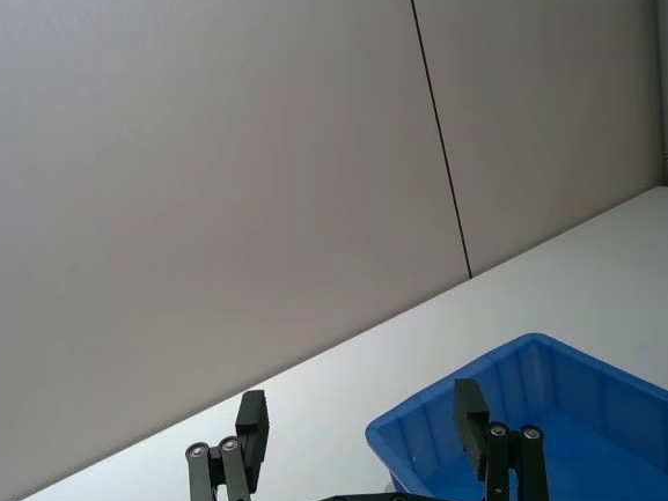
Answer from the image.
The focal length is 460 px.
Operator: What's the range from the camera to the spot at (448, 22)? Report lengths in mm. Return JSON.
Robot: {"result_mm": 583}
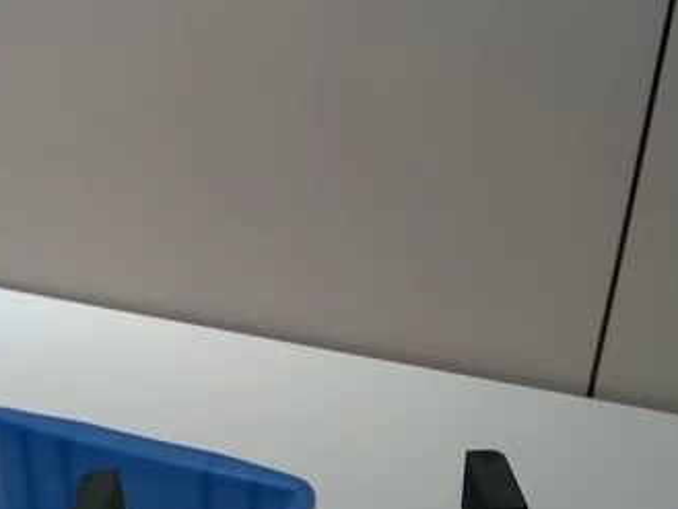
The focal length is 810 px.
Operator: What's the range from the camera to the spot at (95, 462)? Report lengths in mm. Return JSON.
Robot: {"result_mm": 374}
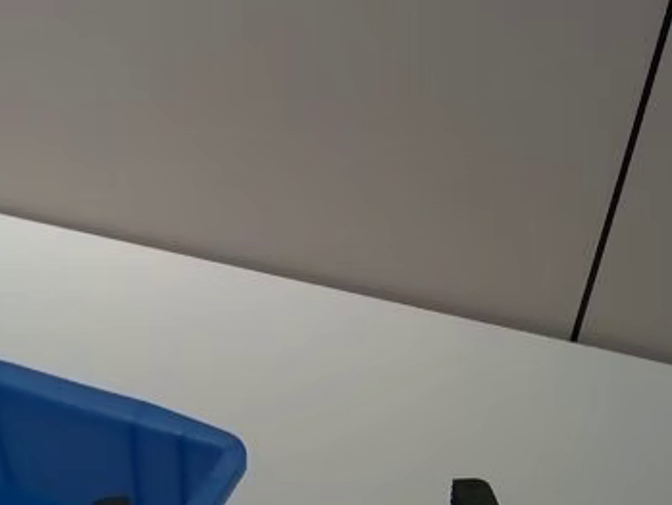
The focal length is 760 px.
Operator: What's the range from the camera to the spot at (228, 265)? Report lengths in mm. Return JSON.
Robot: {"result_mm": 582}
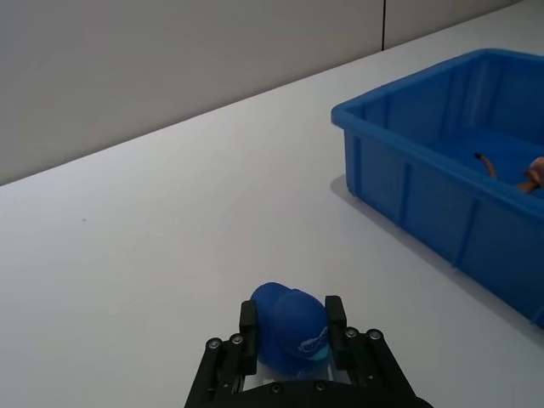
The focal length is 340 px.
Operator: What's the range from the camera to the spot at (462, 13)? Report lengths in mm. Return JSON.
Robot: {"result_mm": 605}
